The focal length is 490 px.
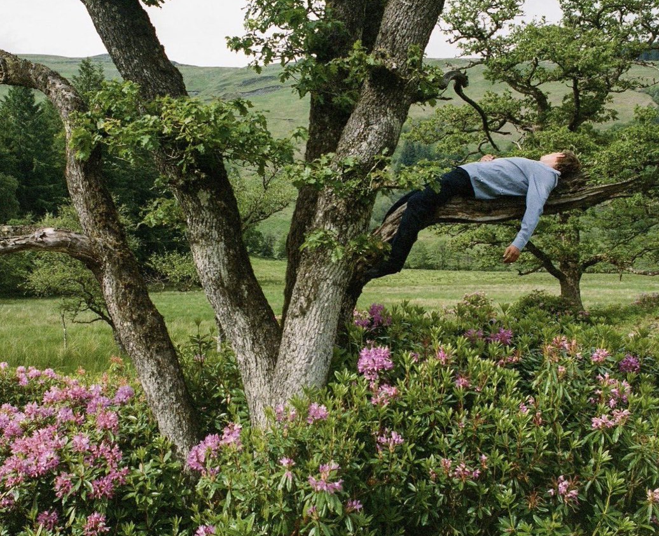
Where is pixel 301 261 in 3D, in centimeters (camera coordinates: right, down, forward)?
(-29, -7, 484)

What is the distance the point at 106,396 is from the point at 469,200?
481 cm

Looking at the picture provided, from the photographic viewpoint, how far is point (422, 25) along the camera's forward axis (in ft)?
15.3

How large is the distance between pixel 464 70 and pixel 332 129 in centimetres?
175

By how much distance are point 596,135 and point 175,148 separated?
19955 mm

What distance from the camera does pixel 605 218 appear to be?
20316 mm

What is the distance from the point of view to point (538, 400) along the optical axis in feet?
14.0

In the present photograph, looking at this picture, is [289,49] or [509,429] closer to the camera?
[509,429]

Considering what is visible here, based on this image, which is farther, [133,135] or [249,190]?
[249,190]

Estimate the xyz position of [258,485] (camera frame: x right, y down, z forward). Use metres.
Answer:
(-0.52, 1.60, 3.59)

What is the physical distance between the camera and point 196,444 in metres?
5.08

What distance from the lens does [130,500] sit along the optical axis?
15.5 ft

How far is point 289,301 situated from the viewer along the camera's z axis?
16.7 ft

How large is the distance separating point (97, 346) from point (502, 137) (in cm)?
7446

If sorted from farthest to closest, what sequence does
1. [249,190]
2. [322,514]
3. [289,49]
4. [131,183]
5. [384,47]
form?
1. [131,183]
2. [249,190]
3. [289,49]
4. [384,47]
5. [322,514]

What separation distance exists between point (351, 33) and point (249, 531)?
205 inches

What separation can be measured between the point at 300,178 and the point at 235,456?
237cm

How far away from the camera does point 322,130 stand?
18.9 ft

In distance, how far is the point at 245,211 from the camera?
1555cm

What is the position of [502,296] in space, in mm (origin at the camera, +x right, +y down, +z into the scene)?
(13835, 2306, 39744)

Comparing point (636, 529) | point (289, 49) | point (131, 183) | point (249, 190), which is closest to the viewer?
point (636, 529)

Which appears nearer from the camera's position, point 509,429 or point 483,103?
point 509,429

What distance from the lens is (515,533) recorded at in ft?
12.4
